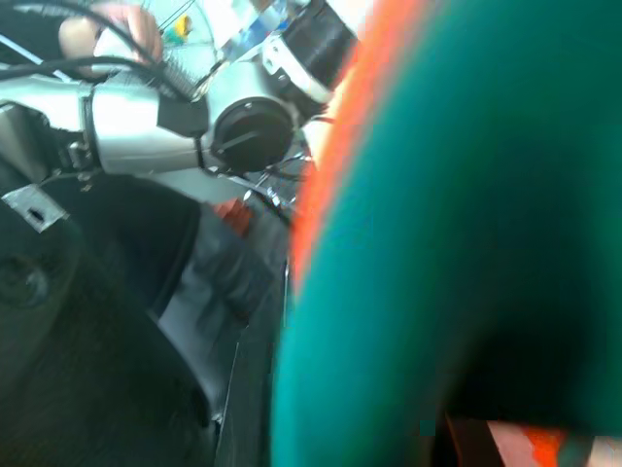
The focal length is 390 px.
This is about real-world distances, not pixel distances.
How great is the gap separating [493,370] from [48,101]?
0.296 metres

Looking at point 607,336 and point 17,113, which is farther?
point 17,113

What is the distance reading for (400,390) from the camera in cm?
6.4

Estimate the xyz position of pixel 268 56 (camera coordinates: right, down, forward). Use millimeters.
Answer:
(-26, -124, 267)

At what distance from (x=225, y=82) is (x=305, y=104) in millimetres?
59

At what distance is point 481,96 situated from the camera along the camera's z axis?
0.052m

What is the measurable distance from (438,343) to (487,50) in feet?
0.147

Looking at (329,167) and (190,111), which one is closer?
(329,167)

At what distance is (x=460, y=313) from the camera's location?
0.207ft

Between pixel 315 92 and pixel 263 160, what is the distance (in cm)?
6.3

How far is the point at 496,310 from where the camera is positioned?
2.52 inches

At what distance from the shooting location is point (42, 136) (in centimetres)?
24.8

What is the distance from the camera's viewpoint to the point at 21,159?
23.1cm

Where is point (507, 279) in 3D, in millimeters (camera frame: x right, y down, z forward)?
(33, 7, 62)

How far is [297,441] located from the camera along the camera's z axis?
6.2 cm

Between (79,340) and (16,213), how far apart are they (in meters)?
0.067

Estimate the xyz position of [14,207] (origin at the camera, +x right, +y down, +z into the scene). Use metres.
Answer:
(-0.139, -0.013, 0.181)

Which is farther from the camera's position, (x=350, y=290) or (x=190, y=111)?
(x=190, y=111)

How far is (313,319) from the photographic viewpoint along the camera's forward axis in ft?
0.197

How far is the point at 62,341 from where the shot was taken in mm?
167

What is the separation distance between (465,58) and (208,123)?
247mm
